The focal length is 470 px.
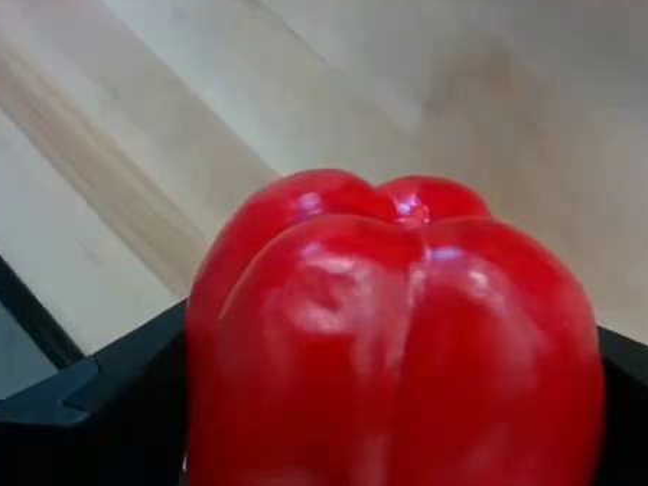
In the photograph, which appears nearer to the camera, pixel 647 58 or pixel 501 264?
pixel 501 264

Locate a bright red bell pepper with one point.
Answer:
[394,343]

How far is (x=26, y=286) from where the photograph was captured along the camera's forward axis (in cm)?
25.7

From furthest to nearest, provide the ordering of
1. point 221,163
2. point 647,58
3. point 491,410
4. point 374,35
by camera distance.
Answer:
point 221,163 > point 374,35 > point 647,58 > point 491,410

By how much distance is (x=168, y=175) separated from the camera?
0.216 m

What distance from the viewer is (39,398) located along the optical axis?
62 mm

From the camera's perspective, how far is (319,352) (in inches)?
2.50

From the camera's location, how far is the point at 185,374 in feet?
0.280

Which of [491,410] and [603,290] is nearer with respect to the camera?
[491,410]

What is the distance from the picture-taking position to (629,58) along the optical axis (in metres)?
0.152

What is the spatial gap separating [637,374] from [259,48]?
176 millimetres

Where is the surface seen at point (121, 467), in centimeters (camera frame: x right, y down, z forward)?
(-2.9, 3.2, 6.7)

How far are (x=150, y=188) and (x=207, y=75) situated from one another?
5.8 centimetres

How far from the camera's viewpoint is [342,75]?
183 millimetres

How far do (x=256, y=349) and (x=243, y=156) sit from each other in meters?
0.148

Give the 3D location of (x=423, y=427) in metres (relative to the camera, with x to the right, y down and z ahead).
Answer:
(0.013, 0.025, 0.063)

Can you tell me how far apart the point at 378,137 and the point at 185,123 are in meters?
0.089

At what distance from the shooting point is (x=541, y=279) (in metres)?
0.070
